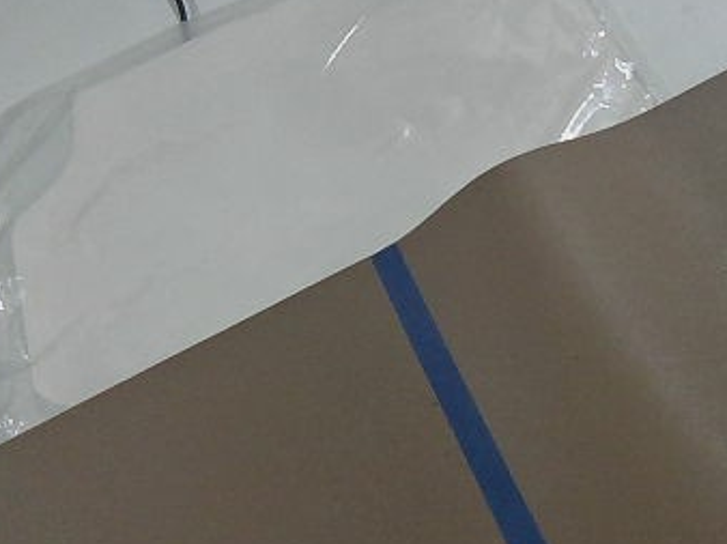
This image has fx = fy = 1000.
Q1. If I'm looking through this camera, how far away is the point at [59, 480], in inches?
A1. About 13.5 inches

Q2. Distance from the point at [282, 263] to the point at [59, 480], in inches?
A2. About 6.9 inches

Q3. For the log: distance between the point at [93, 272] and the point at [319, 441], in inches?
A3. About 9.8 inches

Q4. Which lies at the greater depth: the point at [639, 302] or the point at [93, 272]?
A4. The point at [93, 272]

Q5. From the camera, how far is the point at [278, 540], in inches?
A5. About 11.9 inches

